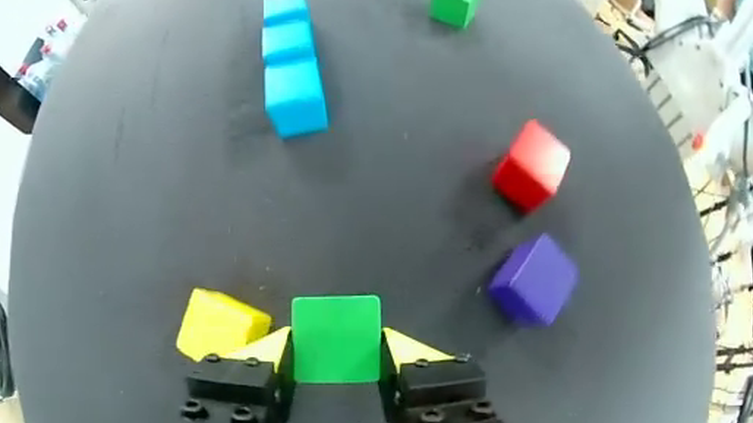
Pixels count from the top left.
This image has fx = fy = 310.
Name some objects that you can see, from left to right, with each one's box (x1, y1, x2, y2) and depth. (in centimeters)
- yellow cube: [176, 288, 271, 362], 11.9 cm
- blue cube: [262, 20, 315, 66], 16.4 cm
- blue cube: [265, 57, 328, 139], 14.9 cm
- purple cube: [489, 234, 577, 325], 11.2 cm
- red cube: [492, 120, 571, 212], 12.7 cm

